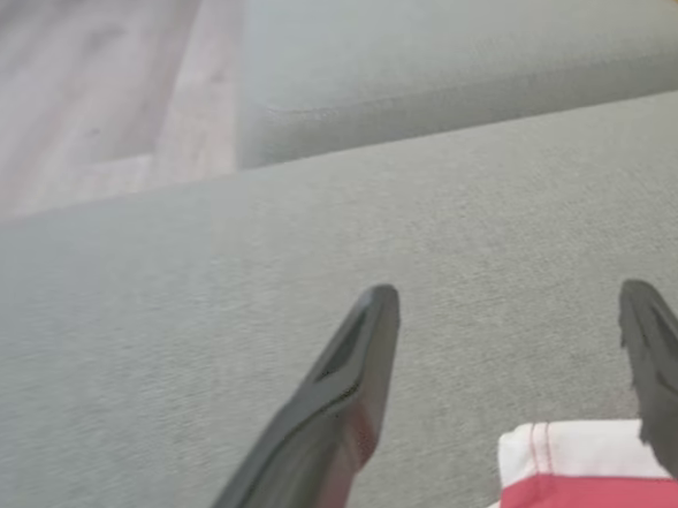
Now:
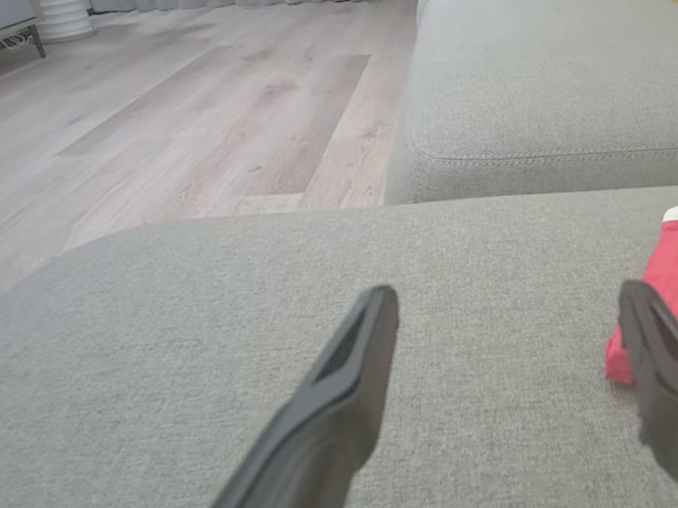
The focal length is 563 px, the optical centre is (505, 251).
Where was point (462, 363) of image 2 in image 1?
[310, 331]
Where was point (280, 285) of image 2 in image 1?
[122, 279]
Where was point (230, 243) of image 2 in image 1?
[63, 241]
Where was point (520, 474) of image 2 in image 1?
hidden
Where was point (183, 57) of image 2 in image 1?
out of view
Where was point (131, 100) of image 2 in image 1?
out of view
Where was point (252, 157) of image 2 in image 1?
[88, 119]
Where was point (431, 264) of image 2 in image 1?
[274, 236]
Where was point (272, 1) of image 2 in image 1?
out of view
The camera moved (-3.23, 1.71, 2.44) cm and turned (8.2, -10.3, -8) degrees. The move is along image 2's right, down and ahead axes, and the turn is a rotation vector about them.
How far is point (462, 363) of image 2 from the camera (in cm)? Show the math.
Same point in image 1: (310, 331)
Lens distortion: small
With the camera's turn undone = (310, 331) rotated by (-8.2, 10.3, 8) degrees = (400, 389)
Disparity in x = 400 - 462 = -62 px
Pixels from centre = 400 - 505 = -105 px
Depth = (focal length * move right - pixels from centre * move ahead) / disparity = (563 * (-3.23) - (-105) * 2.44) / (-62) = (-1818.49 - (-256.2)) / (-62) = -1562.29 / (-62) = 25.2 cm
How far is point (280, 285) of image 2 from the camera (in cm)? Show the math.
Same point in image 1: (122, 279)
Lens distortion: too large to triangulate
Depth by eye: about 31.1 cm
